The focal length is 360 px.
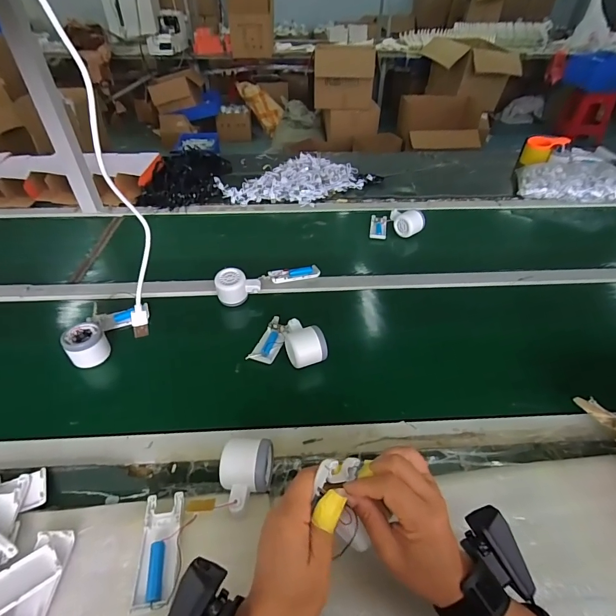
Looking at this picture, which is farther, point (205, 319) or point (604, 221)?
point (604, 221)

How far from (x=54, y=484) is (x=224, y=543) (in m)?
0.23

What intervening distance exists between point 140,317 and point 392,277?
571mm

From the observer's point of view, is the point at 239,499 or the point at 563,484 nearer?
the point at 239,499

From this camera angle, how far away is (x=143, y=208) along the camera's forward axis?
38.46 inches

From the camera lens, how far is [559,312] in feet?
2.42

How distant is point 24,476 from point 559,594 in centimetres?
60.0

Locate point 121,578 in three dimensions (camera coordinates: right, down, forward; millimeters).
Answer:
(-188, 272, 365)

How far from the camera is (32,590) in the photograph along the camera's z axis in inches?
14.11

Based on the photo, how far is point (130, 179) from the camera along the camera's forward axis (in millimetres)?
1025

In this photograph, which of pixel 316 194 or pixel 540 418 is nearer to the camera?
pixel 540 418

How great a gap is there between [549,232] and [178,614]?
48.62 inches

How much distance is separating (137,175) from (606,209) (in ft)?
4.23

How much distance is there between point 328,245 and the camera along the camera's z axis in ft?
2.88

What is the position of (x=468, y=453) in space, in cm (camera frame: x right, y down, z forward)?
(21.1, 19.1, 47.6)

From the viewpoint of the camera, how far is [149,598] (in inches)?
13.59

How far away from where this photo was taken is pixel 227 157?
3.947 feet

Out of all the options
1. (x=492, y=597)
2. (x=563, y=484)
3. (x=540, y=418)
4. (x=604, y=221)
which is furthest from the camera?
(x=604, y=221)

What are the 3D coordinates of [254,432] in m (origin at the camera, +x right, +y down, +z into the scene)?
(-0.074, 0.170, 0.496)

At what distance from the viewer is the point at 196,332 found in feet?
2.74

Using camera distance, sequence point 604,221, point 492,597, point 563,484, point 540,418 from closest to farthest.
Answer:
point 492,597 < point 563,484 < point 540,418 < point 604,221

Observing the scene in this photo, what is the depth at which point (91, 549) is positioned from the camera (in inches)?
15.20

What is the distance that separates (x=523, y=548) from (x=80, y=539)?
19.13 inches
